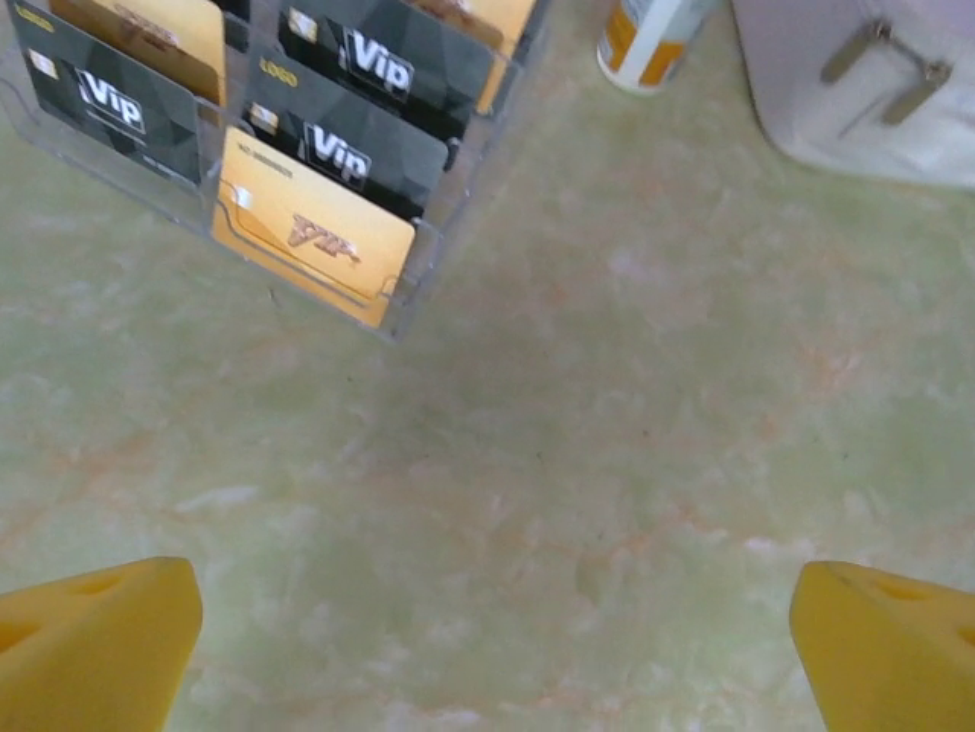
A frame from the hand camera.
Q: Would tapping the white bottle at (648, 34) from the left move it closer to the middle of the image?
(A) no
(B) yes
A: (A)
Q: Panning which way, right or left, would be sensible if you want the black card at (320, 122) centred in the shot?
(A) right
(B) left
A: (B)
Q: Seen from the camera, in which direction would pushing the white bottle at (648, 34) sideways first bring it nearer to the black card at (320, 122): right or left?
(A) left
(B) right
A: (A)
